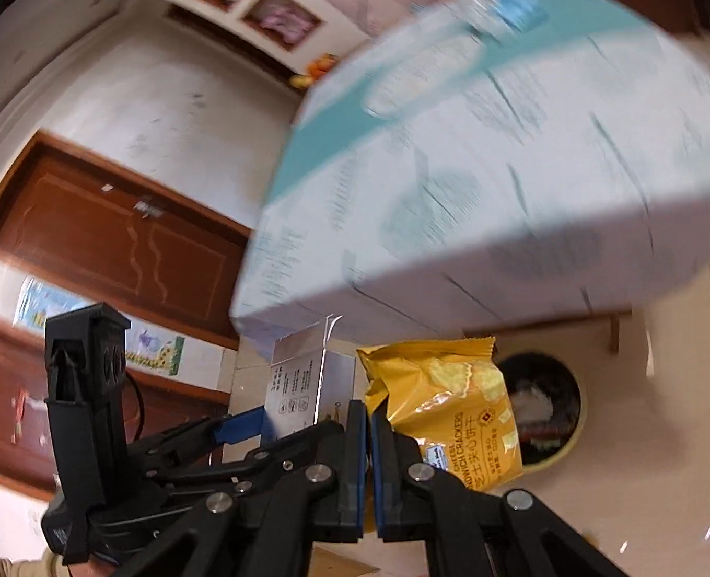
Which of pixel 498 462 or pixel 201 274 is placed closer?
pixel 498 462

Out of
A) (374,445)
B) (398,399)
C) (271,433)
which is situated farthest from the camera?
(271,433)

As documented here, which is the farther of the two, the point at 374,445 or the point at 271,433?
the point at 271,433

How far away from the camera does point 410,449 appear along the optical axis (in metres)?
0.09

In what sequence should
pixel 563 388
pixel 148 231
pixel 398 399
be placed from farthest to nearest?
pixel 148 231
pixel 563 388
pixel 398 399

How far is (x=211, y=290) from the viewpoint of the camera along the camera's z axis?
217.4 centimetres

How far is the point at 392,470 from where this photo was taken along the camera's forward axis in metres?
0.08

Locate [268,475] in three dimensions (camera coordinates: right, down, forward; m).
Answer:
(-0.041, 0.084, 0.124)

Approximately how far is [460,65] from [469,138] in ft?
0.54

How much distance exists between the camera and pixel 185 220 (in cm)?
211.9

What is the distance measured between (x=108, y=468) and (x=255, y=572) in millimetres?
104

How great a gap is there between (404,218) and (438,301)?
0.268ft

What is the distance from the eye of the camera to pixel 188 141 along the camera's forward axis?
82.27 inches

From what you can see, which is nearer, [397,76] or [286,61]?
[397,76]

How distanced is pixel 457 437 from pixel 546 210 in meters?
0.16

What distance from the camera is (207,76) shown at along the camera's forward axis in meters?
2.28

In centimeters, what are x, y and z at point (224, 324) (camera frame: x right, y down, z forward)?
(-94.8, 24.5, 217.3)

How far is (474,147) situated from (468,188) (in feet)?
0.16

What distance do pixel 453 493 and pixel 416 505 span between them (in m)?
0.01

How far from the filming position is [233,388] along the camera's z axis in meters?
1.85

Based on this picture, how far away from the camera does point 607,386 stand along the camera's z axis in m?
0.56

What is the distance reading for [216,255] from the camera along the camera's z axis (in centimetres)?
225.4

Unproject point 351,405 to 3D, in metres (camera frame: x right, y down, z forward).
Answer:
(-0.002, 0.044, 0.115)
